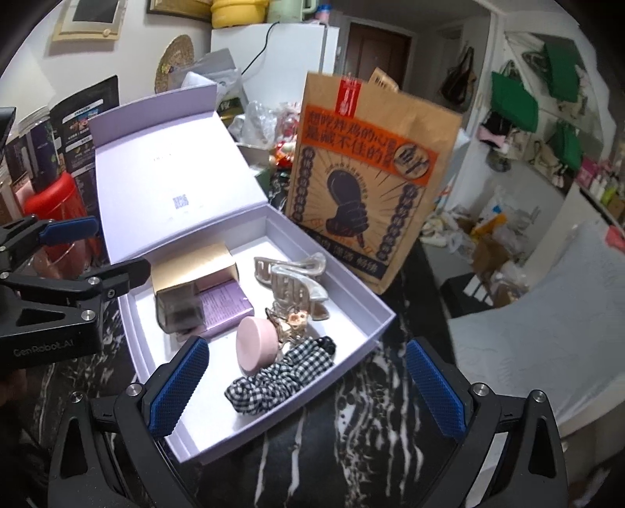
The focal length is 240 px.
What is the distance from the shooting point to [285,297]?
9.39 inches

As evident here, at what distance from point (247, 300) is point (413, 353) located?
0.192 metres

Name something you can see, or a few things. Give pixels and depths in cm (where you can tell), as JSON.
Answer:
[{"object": "clear shiny case", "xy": [180, 309]}, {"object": "open lilac box", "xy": [375, 332]}, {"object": "brown paper bag", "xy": [371, 188], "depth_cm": 22.6}, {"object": "red tin", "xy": [59, 207]}, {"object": "purple carton", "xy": [225, 303], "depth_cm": 24.6}, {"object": "gold carton", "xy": [188, 266], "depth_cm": 24.1}]

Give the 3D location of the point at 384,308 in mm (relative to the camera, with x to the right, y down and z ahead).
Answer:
(73, 39, 217)

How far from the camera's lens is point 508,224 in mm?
1346

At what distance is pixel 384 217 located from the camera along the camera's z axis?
0.774 ft

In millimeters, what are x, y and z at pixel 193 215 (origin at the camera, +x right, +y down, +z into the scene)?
(-140, -63, 269)

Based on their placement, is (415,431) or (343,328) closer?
(415,431)

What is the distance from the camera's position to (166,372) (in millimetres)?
72

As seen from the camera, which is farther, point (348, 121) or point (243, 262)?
point (243, 262)

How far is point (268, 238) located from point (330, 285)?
0.129 meters

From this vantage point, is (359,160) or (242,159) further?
(242,159)

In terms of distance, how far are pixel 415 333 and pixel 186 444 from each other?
0.270 metres

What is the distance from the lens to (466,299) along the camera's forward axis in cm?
110.5

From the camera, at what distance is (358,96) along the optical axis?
17.4 cm

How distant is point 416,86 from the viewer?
87.70 inches

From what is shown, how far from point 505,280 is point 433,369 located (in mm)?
1503

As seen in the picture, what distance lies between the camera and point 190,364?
0.275 feet
